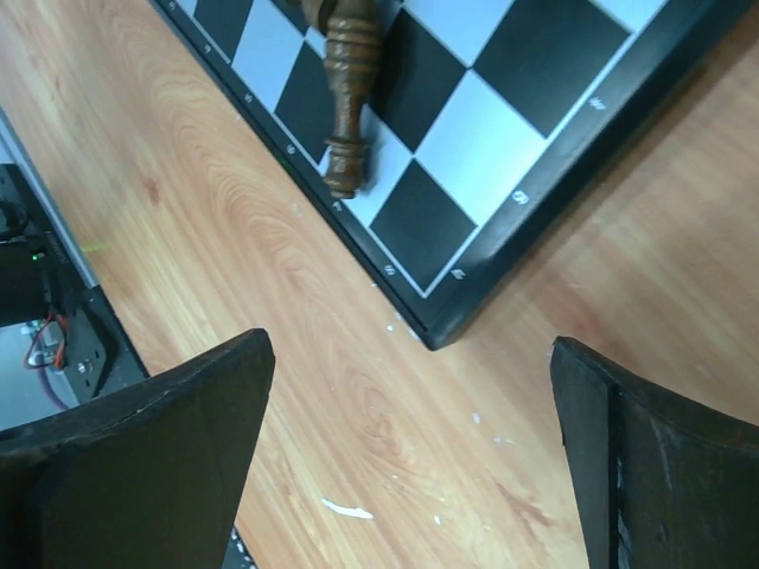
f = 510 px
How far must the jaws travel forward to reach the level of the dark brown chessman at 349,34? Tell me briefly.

Close to 6.9 cm.

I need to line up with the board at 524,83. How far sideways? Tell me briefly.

From here, 3.1 cm to the right.

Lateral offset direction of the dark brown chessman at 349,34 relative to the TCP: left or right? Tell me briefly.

Hmm, left.

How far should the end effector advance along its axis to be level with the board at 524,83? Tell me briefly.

Looks like 4.6 cm.

